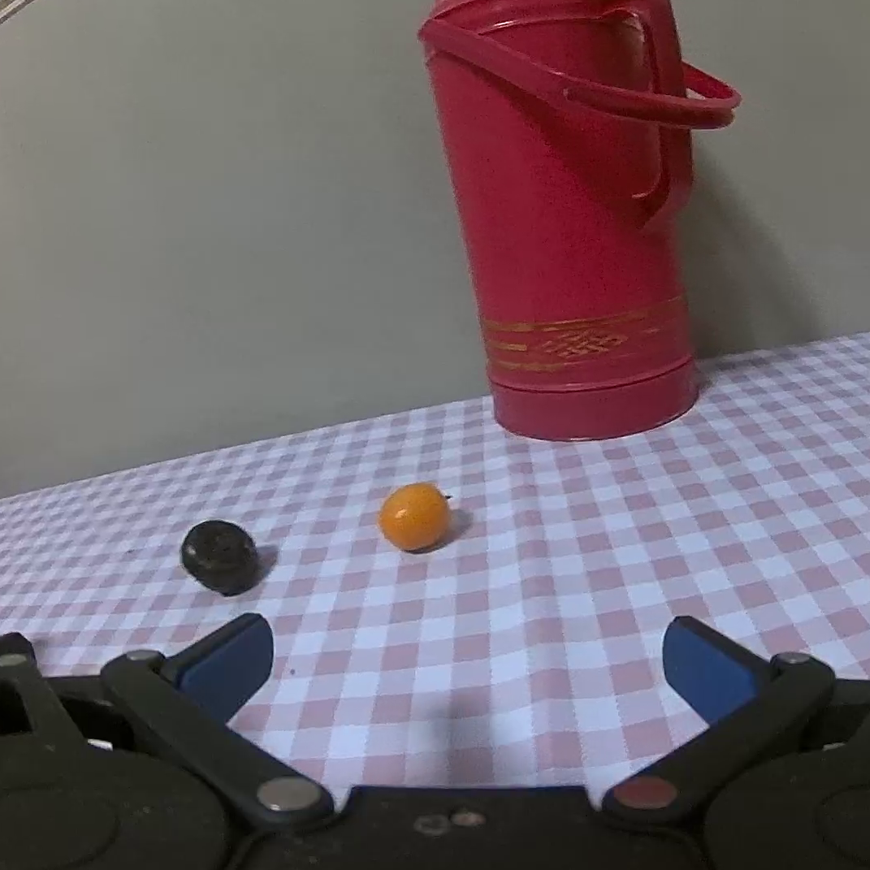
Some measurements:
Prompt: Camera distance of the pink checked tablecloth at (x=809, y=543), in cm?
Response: 23.6 centimeters

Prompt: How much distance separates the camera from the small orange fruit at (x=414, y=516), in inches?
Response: 11.4 inches

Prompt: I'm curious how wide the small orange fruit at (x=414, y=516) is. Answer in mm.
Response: 38 millimeters

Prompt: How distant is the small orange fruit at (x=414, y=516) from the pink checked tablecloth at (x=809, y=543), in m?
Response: 0.183 meters

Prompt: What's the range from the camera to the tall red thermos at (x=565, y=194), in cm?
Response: 31.2 centimeters

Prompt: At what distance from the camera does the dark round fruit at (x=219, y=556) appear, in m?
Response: 0.286 meters

